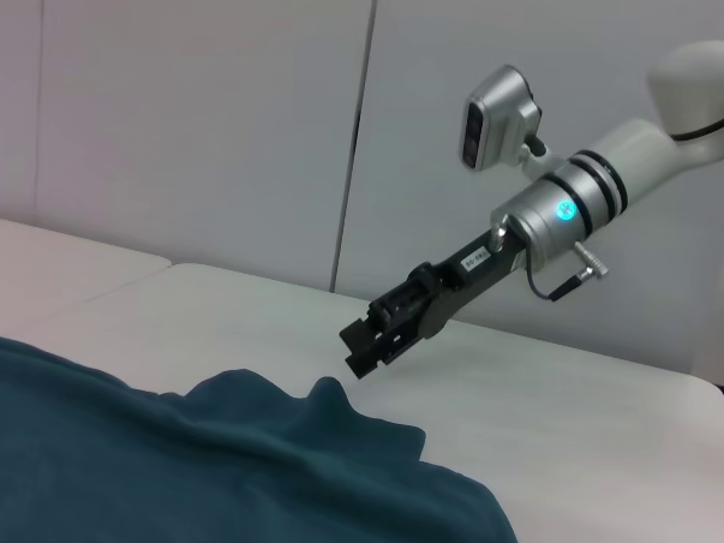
The depth at point <130, 472> is 41.1 cm.
As for point <73, 248> and point <520, 386>, the farther away is point <73, 248>.
With point <94, 508> set to zero depth, point <531, 302> sits at 39.7 cm.
